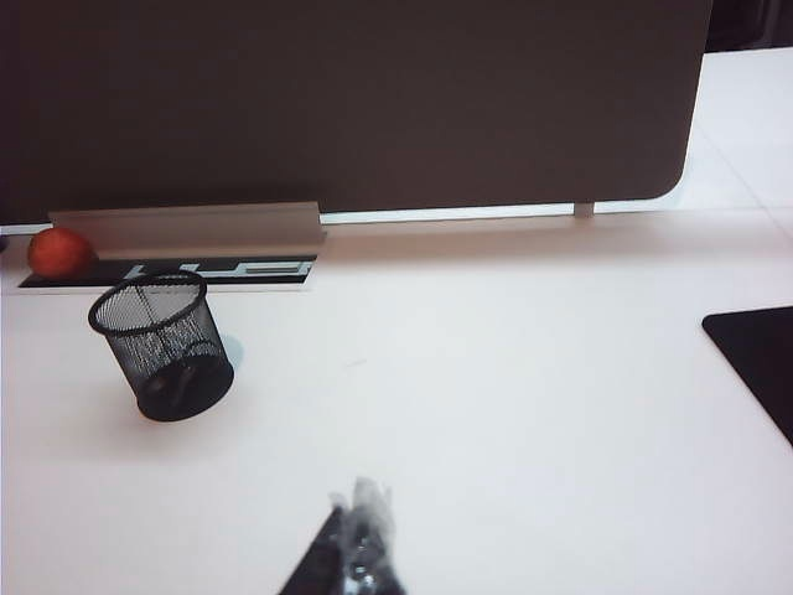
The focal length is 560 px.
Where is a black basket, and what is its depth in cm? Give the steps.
Pixel: (169, 383)
Edges: (134, 279), (208, 407)
Apparent size = √((208 - 134)² + (407 - 279)²) = 148 px
Physical size ≈ 12.7 cm
Depth = focal length × physical size / apparent size = 560 × 12.7 / 148 = 48.1 cm
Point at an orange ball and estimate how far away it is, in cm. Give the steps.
Pixel: (58, 253)
Edges: (61, 228), (61, 278)
Apparent size = 278 - 228 = 50 px
Physical size ≈ 6.2 cm
Depth = focal length × physical size / apparent size = 560 × 6.2 / 50 = 69.4 cm
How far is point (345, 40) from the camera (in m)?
0.594
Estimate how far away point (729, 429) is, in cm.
40.9
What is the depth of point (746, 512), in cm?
35.5
